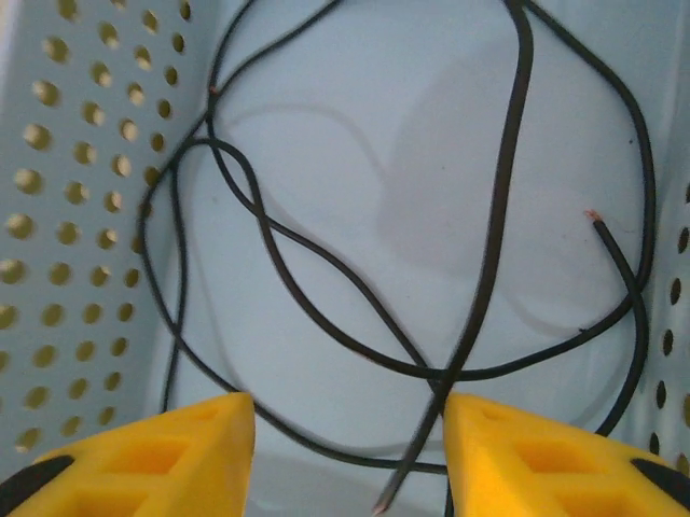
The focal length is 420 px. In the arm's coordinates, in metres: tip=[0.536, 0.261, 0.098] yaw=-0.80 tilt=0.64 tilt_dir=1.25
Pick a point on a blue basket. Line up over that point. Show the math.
Blue basket: at (65, 248)
Spot straight below the gripper: (409, 368)
Offset right in the image ≈ -0.114 m
Offset up in the image ≈ 0.044 m
Image right, in the arm's axes = (cos(yaw), sin(yaw)) = (cos(-0.80), sin(-0.80)) = (0.697, -0.717)
Image up, in the arm's axes = (-sin(yaw), cos(yaw)) = (0.717, 0.697)
Move = offset right × image right + offset up × image up = -0.114 × (0.697, -0.717) + 0.044 × (0.717, 0.697) = (-0.048, 0.112) m
Target = tip + move = (0.536, 0.261) + (-0.048, 0.112) = (0.488, 0.373) m
Distance to move = √((-0.048)² + 0.112²) = 0.122 m
Lined up before the move (within 0.02 m)? 0.122 ≥ 0.02, so no
